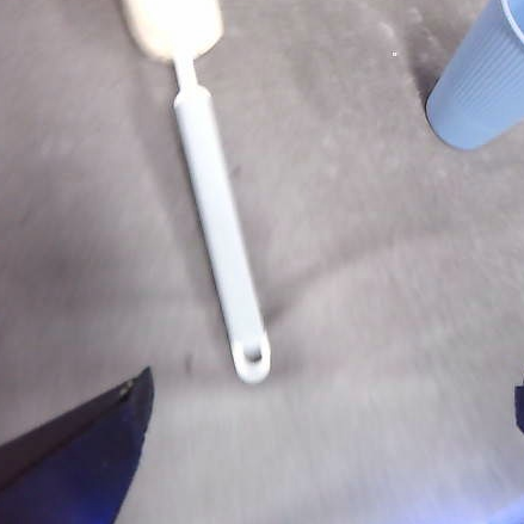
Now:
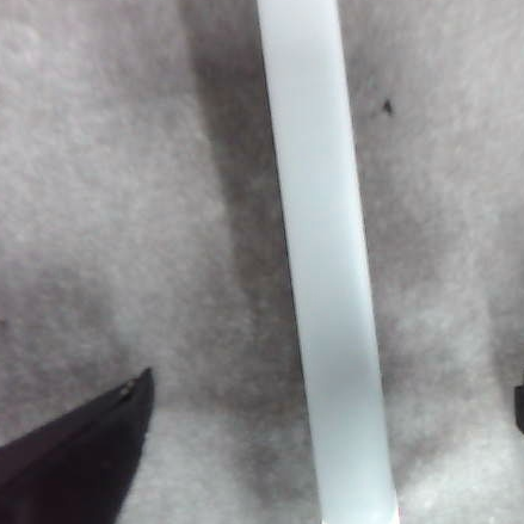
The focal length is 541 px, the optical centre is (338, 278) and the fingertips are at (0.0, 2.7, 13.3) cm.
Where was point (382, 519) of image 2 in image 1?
[258, 333]
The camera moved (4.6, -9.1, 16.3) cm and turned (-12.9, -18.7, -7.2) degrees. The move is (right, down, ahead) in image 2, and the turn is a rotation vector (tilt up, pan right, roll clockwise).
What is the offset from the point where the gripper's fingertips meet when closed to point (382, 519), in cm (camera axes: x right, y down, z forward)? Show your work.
In image 1: (258, 333)
Lens distortion: small
Without the rotation = (258, 333) rotated by (12.9, 18.7, 7.2) degrees = (438, 211)
Parallax in y = 211 - 519 = -308 px
Pixels from centre = 211 - 278 = -67 px
Depth = (focal length × move down - pixels from centre × move ahead) / parallax = (541 × (-9.1) - (-67) × 16.3) / (-308) = (-4923.1 - (-1092.1)) / (-308) = -3831 / (-308) = 12.4 cm
Right of the camera = (x - centre x) × depth / focal length = (382 - 338) × 12.4 / 541 = 1.0 cm
Down from the camera = (y - centre y) × depth / focal length = (519 - 278) × 12.4 / 541 = 5.5 cm
Offset = (right, down, depth) - fingertips = (1.0, 5.5, 12.4) - (0.0, 2.7, 13.3) = (1.0, 2.8, -0.9) cm
Between the fingers? no
